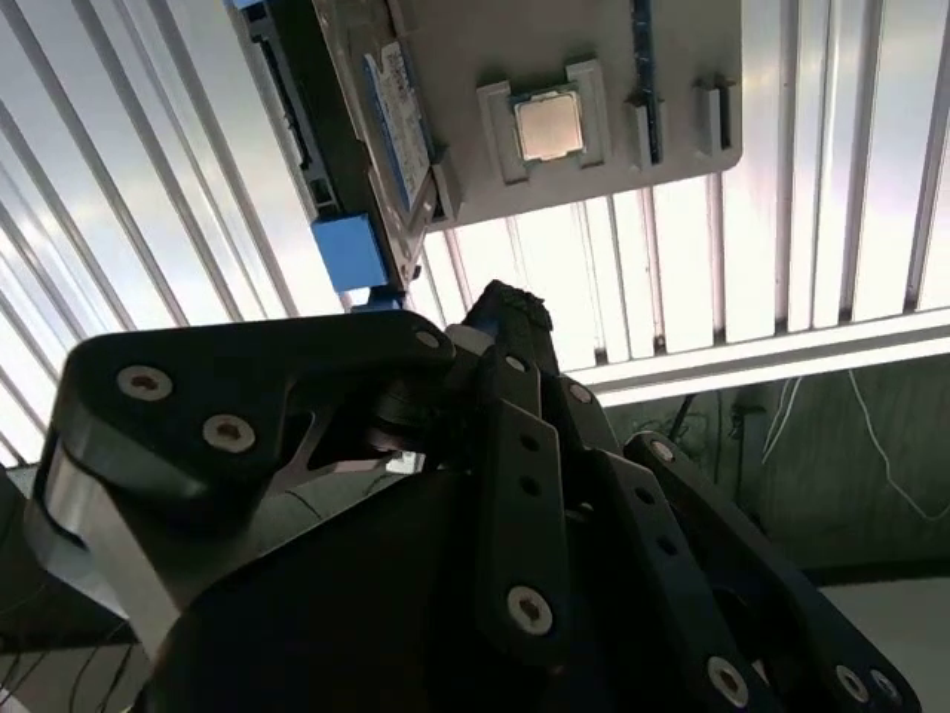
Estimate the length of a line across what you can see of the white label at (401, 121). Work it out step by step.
Actual size ~ 6.0 cm
Opposite edges: (382, 49), (420, 189)
Size in pixels = sqrt((420 - 382)**2 + (189 - 49)**2) = 145 px
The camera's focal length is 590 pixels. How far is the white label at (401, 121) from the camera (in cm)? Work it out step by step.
Depth = focal length * actual size / size in pixels = 590 * 6.0 / 145 = 24.4 cm
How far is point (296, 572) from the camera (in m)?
0.063
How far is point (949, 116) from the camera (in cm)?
31.9
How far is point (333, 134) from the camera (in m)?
0.190
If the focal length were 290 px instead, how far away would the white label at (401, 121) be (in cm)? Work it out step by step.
Depth = focal length * actual size / size in pixels = 290 * 6.0 / 145 = 12.0 cm
